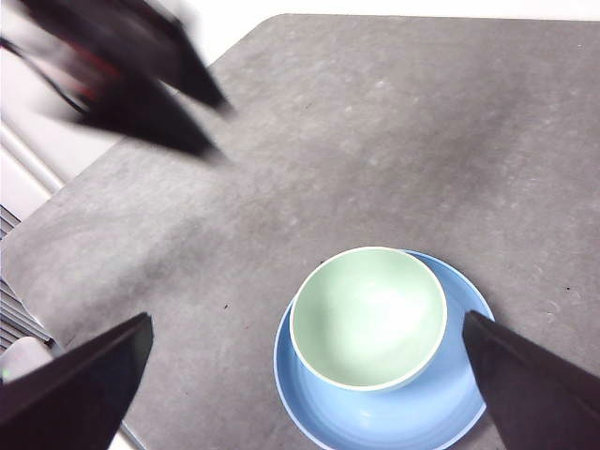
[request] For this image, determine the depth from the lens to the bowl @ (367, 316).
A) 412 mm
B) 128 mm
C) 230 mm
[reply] A) 412 mm
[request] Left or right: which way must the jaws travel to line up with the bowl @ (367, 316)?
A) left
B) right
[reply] B) right
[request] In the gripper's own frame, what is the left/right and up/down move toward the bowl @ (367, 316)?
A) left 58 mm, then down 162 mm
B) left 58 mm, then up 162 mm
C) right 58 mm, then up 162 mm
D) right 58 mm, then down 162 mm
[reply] D) right 58 mm, then down 162 mm
